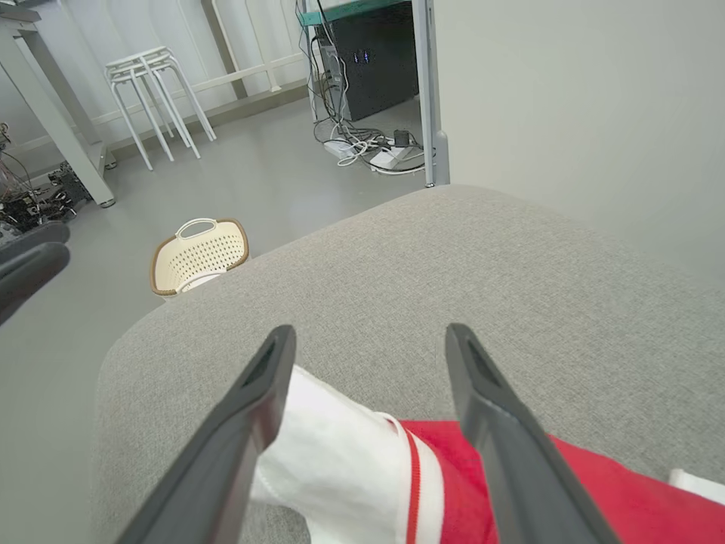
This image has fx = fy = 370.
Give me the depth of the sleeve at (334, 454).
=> The camera is separated from the sleeve at (334, 454) by 0.144 meters.
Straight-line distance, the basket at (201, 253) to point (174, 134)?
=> As the crow flies, the basket at (201, 253) to point (174, 134) is 1.860 meters.
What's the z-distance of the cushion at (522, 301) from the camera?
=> The camera is separated from the cushion at (522, 301) by 0.280 meters.
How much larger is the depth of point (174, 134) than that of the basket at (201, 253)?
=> How much farther point (174, 134) is than the basket at (201, 253) from the camera: 1.473 meters.
